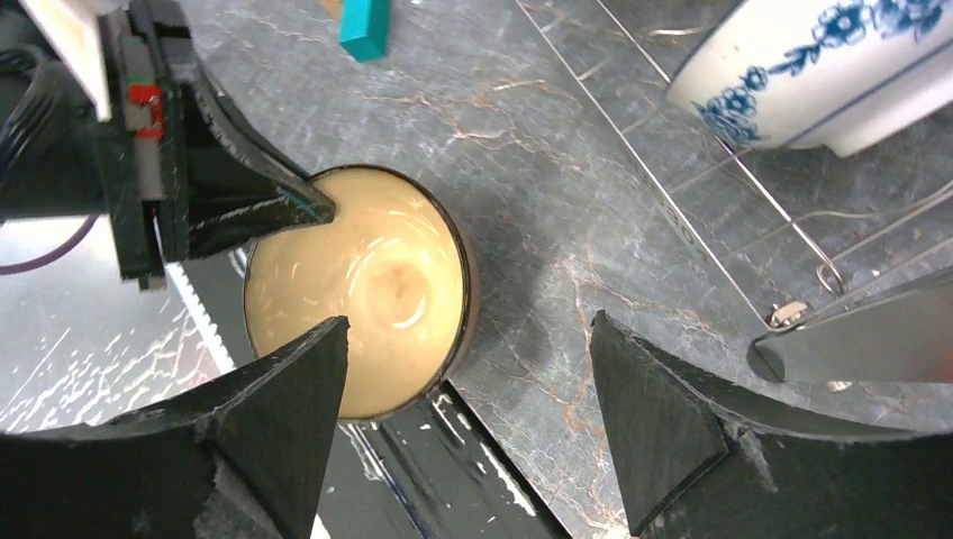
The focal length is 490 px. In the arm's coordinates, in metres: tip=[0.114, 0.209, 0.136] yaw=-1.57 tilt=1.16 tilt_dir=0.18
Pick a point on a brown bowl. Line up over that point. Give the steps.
Brown bowl: at (464, 252)
Where the gripper would land: (561, 352)
Gap right in the image ~ -0.028 m
Gap up in the image ~ 0.043 m
Image right, in the arm's axes = (cos(yaw), sin(yaw)) = (cos(-1.57), sin(-1.57)) = (0.001, -1.000)
Image up, in the arm's axes = (-sin(yaw), cos(yaw)) = (1.000, 0.001)
Move = gap right * image right + gap up * image up = -0.028 * (0.001, -1.000) + 0.043 * (1.000, 0.001) = (0.043, 0.028) m
Target = tip + move = (0.114, 0.209) + (0.043, 0.028) = (0.157, 0.237) m
Distance to move = sqrt(0.043**2 + 0.028**2) = 0.051 m
Lined up already (within 0.02 m)? 0.051 >= 0.02, so no
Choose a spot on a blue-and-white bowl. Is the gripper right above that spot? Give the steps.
Blue-and-white bowl: at (811, 73)
Where the gripper would land: (561, 352)
Gap right in the image ~ 0.103 m
Gap up in the image ~ 0.070 m
Image right, in the arm's axes = (cos(yaw), sin(yaw)) = (cos(-1.57), sin(-1.57)) = (0.001, -1.000)
Image up, in the arm's axes = (-sin(yaw), cos(yaw)) = (1.000, 0.001)
Move = gap right * image right + gap up * image up = 0.103 * (0.001, -1.000) + 0.070 * (1.000, 0.001) = (0.070, -0.103) m
Target = tip + move = (0.114, 0.209) + (0.070, -0.103) = (0.184, 0.106) m
Distance to move = sqrt(0.070**2 + (-0.103)**2) = 0.125 m
Lined up (within 0.02 m)? 0.125 >= 0.02, so no
